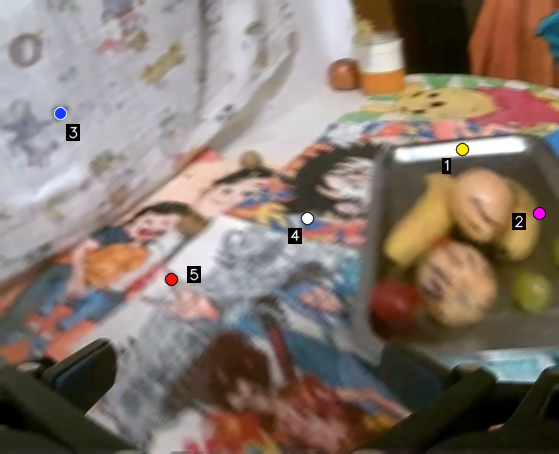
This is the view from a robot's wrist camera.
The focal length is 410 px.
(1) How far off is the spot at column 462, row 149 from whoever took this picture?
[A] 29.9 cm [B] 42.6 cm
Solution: B
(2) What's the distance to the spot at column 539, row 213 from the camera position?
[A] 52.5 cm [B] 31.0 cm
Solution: B
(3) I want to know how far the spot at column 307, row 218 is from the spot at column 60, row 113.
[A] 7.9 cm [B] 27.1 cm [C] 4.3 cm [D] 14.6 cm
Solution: B
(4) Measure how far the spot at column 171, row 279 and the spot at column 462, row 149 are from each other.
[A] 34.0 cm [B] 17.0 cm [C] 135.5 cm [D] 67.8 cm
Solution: A
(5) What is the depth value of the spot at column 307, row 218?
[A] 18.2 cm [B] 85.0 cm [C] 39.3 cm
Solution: C
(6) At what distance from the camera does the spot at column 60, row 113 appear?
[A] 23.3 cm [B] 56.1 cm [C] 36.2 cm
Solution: C
